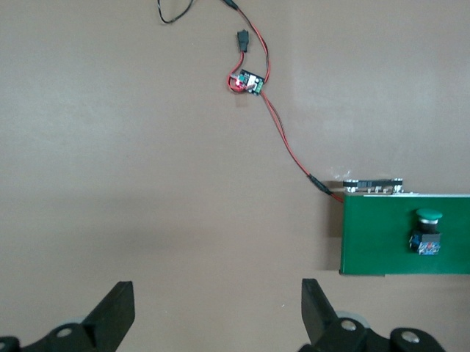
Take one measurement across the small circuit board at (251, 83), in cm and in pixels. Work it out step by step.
Physical size ≈ 4.6 cm
Edge pixels: (239, 78), (261, 87)
Apparent size = √((261 - 239)² + (87 - 78)²) = 24 px
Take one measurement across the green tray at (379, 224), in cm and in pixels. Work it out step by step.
Physical size ≈ 14.9 cm
Edge pixels: (405, 193), (405, 273)
Apparent size = 273 - 193 = 80 px
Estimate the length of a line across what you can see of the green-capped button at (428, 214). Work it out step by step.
Physical size ≈ 4.3 cm
Edge pixels: (417, 214), (442, 214)
Apparent size = 442 - 417 = 25 px
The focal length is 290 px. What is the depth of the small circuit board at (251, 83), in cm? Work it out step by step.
Depth = focal length × physical size / apparent size = 290 × 4.6 / 24 = 55.6 cm
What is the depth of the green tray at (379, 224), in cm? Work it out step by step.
Depth = focal length × physical size / apparent size = 290 × 14.9 / 80 = 54.0 cm
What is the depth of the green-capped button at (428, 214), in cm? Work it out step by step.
Depth = focal length × physical size / apparent size = 290 × 4.3 / 25 = 49.9 cm
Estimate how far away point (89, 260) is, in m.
0.591
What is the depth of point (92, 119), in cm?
55.9
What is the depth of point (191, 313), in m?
0.604
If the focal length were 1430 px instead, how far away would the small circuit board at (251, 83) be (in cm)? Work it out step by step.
Depth = focal length × physical size / apparent size = 1430 × 4.6 / 24 = 274.1 cm
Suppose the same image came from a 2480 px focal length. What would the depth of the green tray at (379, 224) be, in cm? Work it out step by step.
Depth = focal length × physical size / apparent size = 2480 × 14.9 / 80 = 461.9 cm
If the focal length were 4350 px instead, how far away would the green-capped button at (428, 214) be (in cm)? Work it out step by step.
Depth = focal length × physical size / apparent size = 4350 × 4.3 / 25 = 748.2 cm
